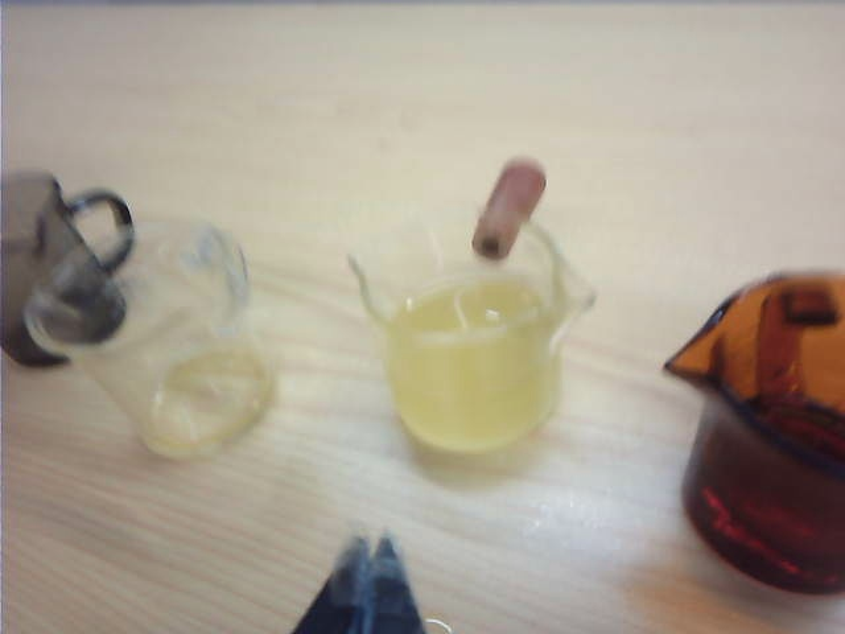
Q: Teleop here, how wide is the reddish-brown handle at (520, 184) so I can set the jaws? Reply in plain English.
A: It measures about 1.5 centimetres.
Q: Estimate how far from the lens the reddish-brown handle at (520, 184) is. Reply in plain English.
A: Its depth is about 22.6 centimetres.
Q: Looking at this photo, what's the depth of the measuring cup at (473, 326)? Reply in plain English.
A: That's 23.6 centimetres.
